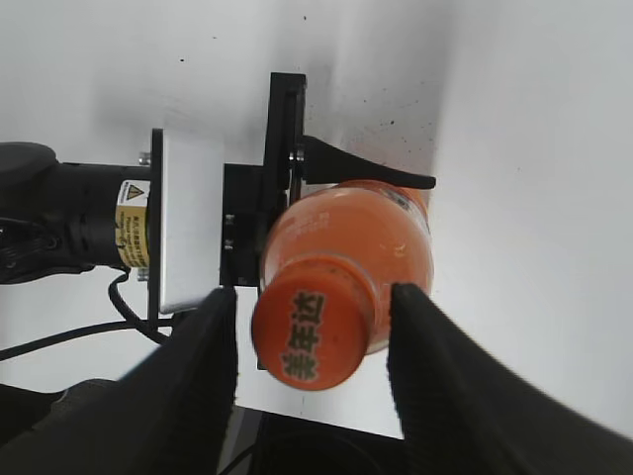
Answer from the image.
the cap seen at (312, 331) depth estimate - 10.8 cm
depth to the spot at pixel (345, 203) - 15.7 cm
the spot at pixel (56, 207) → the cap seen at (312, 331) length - 17.8 cm
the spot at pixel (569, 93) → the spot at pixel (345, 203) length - 22.8 cm
